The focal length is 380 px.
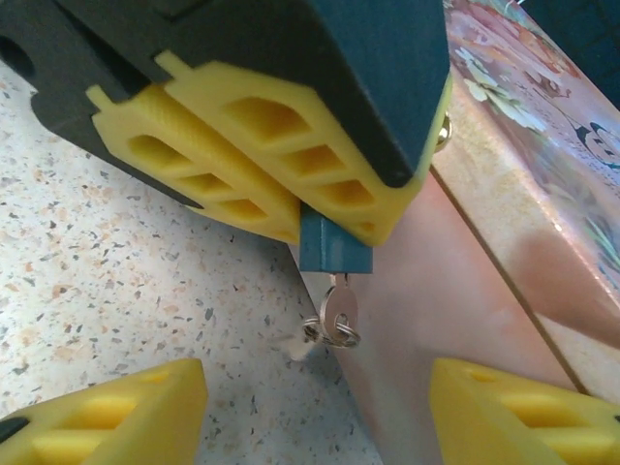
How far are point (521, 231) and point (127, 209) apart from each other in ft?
0.438

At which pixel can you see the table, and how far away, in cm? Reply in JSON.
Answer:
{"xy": [117, 272], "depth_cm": 13.7}

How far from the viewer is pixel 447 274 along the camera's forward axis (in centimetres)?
9.2

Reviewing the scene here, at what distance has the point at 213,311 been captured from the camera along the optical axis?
15.3 centimetres

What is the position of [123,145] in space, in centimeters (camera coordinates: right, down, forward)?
(-3.1, -1.5, 6.3)

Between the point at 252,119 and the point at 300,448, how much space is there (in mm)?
147

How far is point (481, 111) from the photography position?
8.7 cm

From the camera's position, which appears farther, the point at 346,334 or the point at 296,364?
the point at 296,364

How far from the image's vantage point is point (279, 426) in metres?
0.153

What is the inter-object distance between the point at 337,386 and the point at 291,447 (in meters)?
0.034

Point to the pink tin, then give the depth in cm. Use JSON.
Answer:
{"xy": [504, 203], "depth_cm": 8.1}

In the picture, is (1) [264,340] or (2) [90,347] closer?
(2) [90,347]

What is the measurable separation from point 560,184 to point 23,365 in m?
0.156

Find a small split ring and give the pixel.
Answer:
(334, 335)

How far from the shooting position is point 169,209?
155 mm

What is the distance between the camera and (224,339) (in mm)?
152

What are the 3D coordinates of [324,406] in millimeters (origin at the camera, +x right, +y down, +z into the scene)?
(6, 76, 168)

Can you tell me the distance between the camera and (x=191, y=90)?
0.151 feet

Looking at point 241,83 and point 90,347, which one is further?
point 90,347

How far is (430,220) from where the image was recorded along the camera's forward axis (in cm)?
9.3
